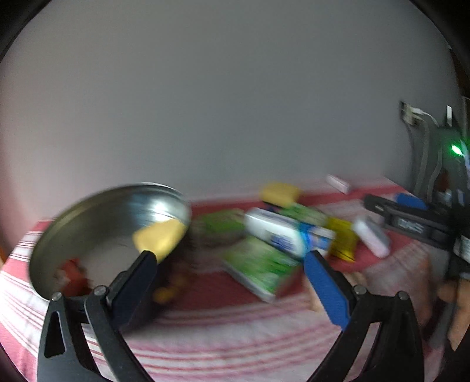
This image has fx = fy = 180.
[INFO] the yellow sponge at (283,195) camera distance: 31.1 cm
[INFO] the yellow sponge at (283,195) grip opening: 6.8 cm
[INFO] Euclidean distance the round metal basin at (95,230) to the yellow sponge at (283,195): 34.8 cm
